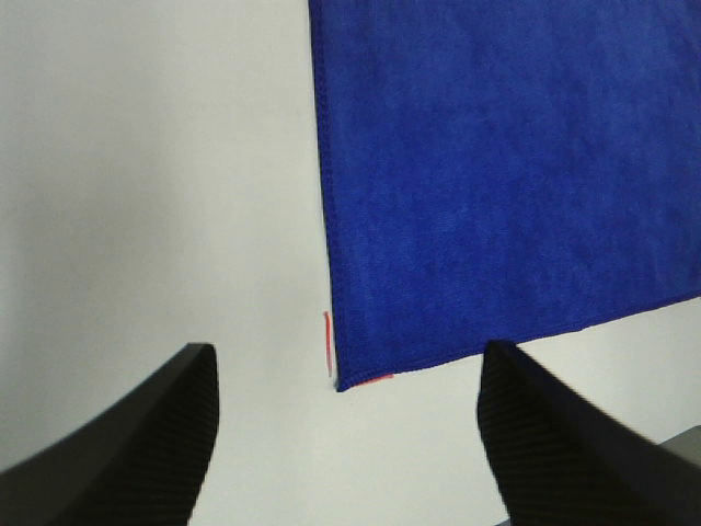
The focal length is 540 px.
**Not the pixel distance, the real one: how far is the spot at (158, 212) from the spot at (31, 48)?**
roughly 7 cm

**Let me know the depth of the spot at (158, 212).**
roughly 20 cm

**From where this photo was taken, how far away is the spot at (662, 331)?**
roughly 36 cm

**Could you tell me how far apart the spot at (299, 246) and the spot at (392, 24) really are?**
roughly 12 cm

